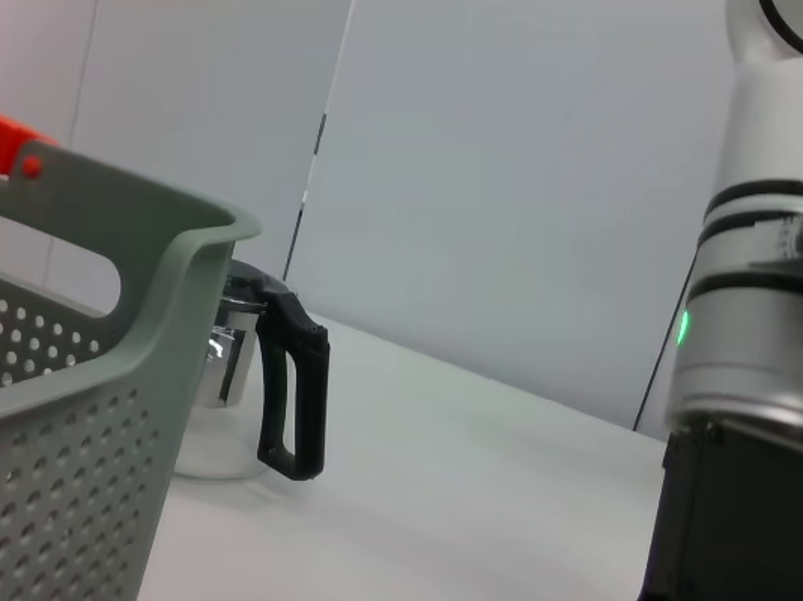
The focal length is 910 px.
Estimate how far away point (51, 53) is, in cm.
56.9
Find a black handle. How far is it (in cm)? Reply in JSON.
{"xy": [287, 331], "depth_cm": 51.6}
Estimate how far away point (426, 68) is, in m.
0.893
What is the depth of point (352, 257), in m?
0.946
